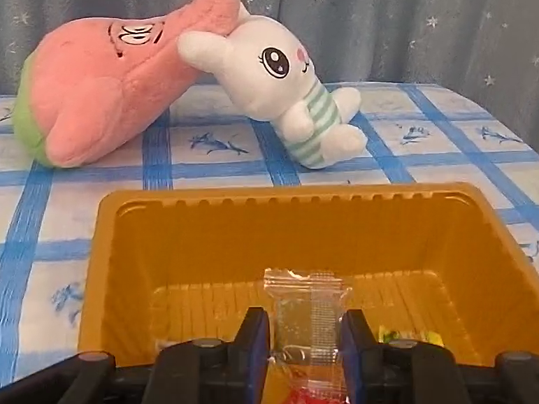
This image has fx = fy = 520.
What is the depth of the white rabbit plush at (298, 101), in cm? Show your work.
Physical size ≈ 16.1 cm
Opposite edges: (225, 35), (358, 155)
Size in pixels = √((358 − 225)² + (155 − 35)²) = 179 px
Depth = focal length × physical size ÷ size in pixels = 520 × 16.1 ÷ 179 = 46.8 cm
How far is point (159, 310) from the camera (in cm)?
33.1
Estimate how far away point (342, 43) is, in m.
0.70
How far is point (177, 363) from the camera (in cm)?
9.3
